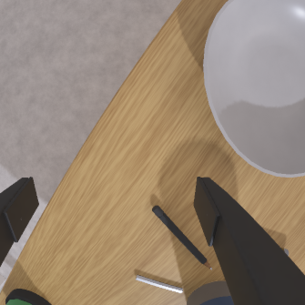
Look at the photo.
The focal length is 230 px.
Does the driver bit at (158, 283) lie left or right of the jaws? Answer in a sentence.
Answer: Aligning the TCP with the driver bit at (158, 283) requires a shift to the right.
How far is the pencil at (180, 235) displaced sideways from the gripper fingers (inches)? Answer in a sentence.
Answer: To be in line with the pencil at (180, 235), the fingertips should slide 2.3 inches to the right.
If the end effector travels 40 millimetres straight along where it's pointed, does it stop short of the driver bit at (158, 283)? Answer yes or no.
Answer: yes
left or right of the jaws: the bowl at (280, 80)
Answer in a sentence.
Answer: To line up with the bowl at (280, 80), the gripper must shift right.
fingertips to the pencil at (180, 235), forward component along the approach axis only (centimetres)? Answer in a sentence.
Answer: Only counting the approach direction, the pencil at (180, 235) is forward of the fingertip plane by 8.9 centimetres.
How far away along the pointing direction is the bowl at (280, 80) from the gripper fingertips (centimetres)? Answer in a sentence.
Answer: Along where the gripper points, the separation between its tips and the bowl at (280, 80) is 11.6 centimetres.
